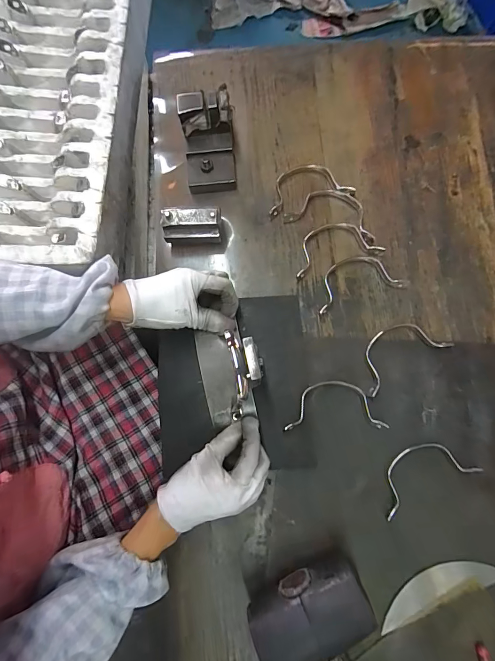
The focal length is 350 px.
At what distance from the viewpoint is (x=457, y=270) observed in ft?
1.509

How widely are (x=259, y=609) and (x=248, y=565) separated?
49 mm

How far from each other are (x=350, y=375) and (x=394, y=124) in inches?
14.31

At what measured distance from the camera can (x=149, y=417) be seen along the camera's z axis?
0.469m

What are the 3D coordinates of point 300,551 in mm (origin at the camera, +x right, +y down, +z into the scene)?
(60, 251, 392)

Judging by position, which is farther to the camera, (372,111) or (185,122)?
(372,111)

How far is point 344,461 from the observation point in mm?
408

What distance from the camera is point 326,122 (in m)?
0.501

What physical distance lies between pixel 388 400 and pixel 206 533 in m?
0.267

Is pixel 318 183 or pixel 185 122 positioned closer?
pixel 185 122

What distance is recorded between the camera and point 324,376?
42.7cm

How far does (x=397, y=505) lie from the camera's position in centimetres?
39.6

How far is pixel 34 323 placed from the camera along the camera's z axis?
33.9cm

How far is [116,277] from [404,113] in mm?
461

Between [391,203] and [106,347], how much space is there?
0.446 metres

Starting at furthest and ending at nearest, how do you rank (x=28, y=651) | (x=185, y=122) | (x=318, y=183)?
1. (x=318, y=183)
2. (x=185, y=122)
3. (x=28, y=651)

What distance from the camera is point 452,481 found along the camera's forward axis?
0.397 m

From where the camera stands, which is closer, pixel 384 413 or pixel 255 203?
pixel 384 413

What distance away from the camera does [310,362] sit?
43.1 centimetres

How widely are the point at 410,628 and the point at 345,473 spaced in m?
0.173

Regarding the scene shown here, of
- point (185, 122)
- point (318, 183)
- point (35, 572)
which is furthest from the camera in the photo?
point (318, 183)

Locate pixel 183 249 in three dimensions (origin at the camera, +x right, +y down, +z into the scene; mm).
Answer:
(-87, -109, 465)

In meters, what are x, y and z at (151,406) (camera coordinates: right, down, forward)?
(-0.133, 0.105, 0.476)
